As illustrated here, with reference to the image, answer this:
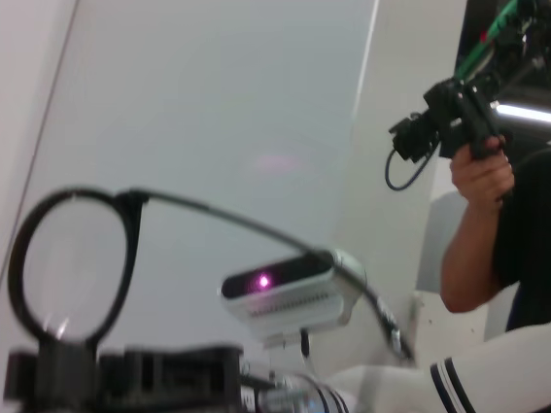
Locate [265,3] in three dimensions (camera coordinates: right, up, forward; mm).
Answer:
(-12, 260, 761)

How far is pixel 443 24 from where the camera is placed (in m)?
1.791

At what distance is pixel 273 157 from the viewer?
0.732m

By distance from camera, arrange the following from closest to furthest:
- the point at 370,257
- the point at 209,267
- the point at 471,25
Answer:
the point at 209,267, the point at 370,257, the point at 471,25

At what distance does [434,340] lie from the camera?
5.040 feet

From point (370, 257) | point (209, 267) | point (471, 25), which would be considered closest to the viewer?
point (209, 267)

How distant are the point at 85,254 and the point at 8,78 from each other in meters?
0.219

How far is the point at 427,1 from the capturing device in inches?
71.41

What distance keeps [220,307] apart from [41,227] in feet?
0.786

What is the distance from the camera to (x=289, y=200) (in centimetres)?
72.4

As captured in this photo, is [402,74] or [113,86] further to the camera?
[402,74]

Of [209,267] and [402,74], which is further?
[402,74]

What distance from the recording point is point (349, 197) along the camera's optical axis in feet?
5.520

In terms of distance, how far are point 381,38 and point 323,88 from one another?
3.737ft

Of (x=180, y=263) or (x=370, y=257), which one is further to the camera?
(x=370, y=257)

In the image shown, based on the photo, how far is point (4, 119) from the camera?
67.4cm

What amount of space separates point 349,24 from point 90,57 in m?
0.331

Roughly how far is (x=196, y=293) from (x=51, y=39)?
36.3cm

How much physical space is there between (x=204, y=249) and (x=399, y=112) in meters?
1.153

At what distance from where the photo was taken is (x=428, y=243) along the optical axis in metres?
1.743

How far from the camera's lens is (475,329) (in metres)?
1.541

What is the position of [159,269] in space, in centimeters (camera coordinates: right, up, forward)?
(-14.0, -7.7, 71.8)

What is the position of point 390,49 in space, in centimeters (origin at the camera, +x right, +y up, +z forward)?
(34.3, 47.2, 177.9)
